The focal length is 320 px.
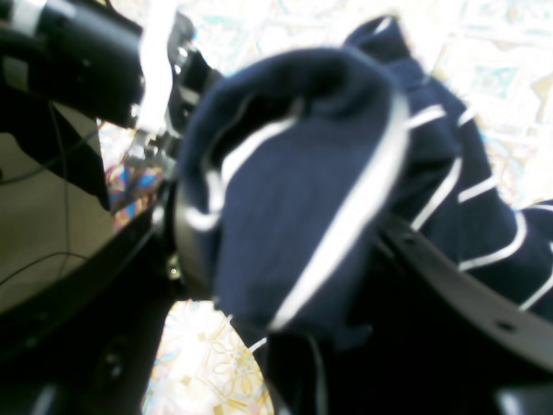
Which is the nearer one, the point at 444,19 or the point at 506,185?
the point at 506,185

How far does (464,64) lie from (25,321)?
316 mm

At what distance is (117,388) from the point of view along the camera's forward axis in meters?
0.068

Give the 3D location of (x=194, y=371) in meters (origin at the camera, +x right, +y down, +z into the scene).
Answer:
(-0.064, 0.128, 0.243)

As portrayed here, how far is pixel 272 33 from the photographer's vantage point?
31.6 cm

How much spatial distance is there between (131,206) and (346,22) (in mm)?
272

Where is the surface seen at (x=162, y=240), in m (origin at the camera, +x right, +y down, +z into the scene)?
(-0.032, 0.009, 0.086)

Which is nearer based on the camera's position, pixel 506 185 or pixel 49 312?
pixel 49 312

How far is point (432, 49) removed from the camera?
0.895 feet

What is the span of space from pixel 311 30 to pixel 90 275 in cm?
31.2

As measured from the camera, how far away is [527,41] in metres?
0.251

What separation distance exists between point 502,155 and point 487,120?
30 millimetres

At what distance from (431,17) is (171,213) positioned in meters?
0.303

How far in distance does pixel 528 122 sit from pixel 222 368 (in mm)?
290

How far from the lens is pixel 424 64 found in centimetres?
26.9

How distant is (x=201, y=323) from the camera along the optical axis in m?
0.254

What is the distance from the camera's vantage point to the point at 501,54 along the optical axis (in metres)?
0.255

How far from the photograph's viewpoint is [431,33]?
10.87 inches

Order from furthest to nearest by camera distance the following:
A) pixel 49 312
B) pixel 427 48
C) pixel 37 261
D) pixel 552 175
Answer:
pixel 37 261, pixel 427 48, pixel 552 175, pixel 49 312

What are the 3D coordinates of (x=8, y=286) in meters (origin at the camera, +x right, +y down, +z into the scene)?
(-1.112, 0.329, 1.262)

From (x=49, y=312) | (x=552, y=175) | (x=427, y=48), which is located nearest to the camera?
(x=49, y=312)

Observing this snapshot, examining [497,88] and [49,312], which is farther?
[497,88]

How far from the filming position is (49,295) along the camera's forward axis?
2.41 inches
